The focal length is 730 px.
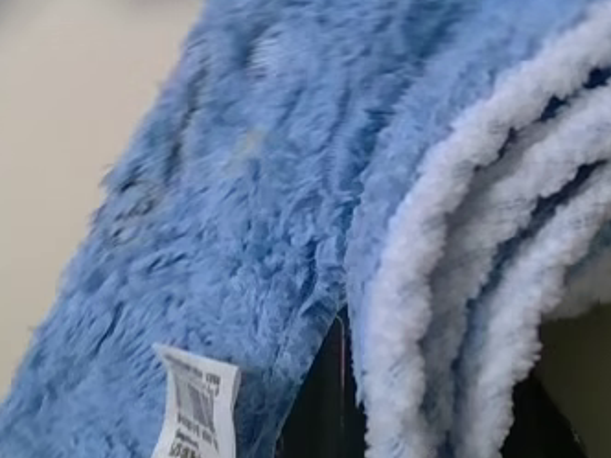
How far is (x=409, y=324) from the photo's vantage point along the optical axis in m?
0.081

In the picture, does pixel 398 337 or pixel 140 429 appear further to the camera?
pixel 140 429

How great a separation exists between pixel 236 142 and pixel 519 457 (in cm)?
8.0

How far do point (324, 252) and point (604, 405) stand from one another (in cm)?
5.0

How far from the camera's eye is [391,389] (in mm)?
79

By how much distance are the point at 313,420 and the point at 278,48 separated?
0.253 feet

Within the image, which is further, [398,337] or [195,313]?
[195,313]

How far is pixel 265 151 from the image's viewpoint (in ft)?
0.433

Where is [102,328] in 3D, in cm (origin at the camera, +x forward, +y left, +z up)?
(14.0, 3.9, -1.9)

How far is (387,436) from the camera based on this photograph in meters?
0.078

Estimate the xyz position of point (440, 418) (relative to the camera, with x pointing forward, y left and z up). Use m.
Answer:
(0.082, -0.016, -0.022)

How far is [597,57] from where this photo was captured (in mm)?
86

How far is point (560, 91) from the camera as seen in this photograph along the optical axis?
0.086 m

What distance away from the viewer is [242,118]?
0.457 feet

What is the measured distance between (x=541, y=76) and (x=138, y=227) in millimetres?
87

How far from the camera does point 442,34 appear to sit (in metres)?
0.114

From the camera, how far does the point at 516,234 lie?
0.088 meters

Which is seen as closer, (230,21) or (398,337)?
(398,337)

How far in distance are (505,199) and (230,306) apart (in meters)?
0.056

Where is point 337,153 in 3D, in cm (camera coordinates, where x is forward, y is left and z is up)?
(12.0, -0.5, 1.2)

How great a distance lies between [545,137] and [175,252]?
7.5 cm
